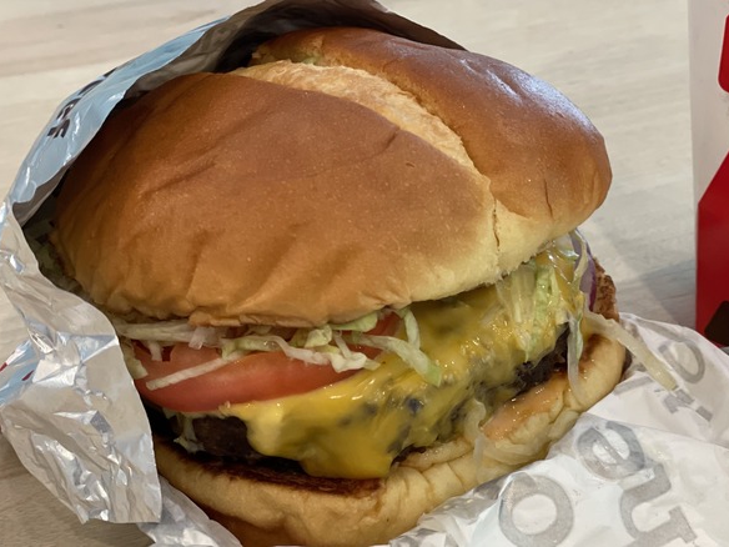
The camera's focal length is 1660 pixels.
Checking: how far is the top bun near [326, 185] from my camera right now?
1) 20.6 centimeters
2) 50.1 centimeters
3) 32.2 centimeters
4) 78.1 centimeters
3)
Distance between the tomato slice near [239, 376] and the melted cheese slice near [405, 396] please
1) 6.5 centimeters
2) 3.3 centimeters
3) 12.8 centimeters
2)
Work out how far the burger near [345, 277] is from the camera's viewpoint.
1) 146.7 centimeters
2) 14.8 centimeters
3) 68.2 centimeters
4) 31.7 centimeters
4)
Depth reading at the tomato slice near [239, 376]?
1) 32.8 centimeters
2) 20.8 centimeters
1)
The melted cheese slice near [405, 396]: less than 50 centimeters from camera?
1) Yes
2) No
1)
Could you tell me how far apart the burger near [345, 277] and the top bun near [326, 185] really are?
1) 1.9 centimeters
2) 4.1 centimeters
3) 9.0 centimeters
1)
Can you measure pixel [704, 128] to pixel [23, 396]?
1) 32.5 centimeters
2) 16.3 centimeters
2)
How far away from the viewer does pixel [704, 128] sit?
1) 24.6 centimeters
2) 38.3 centimeters
2)
